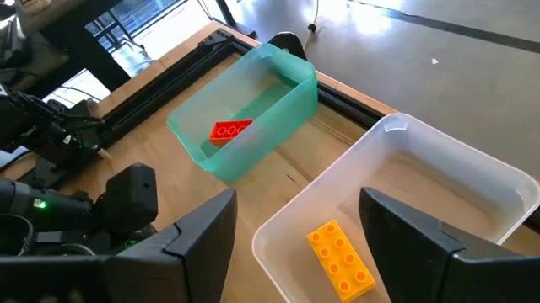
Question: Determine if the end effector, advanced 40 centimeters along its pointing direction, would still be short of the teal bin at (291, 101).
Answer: no

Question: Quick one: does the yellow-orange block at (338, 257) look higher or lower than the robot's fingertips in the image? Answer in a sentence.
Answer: The yellow-orange block at (338, 257) is lower in the image.

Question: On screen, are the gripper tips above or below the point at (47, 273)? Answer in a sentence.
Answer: The gripper tips appear above the point at (47, 273) in the photo.

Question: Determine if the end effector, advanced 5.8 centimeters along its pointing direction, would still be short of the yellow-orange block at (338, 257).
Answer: yes

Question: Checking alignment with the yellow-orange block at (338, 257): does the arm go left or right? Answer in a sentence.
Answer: To center on the yellow-orange block at (338, 257), the arm must translate right.

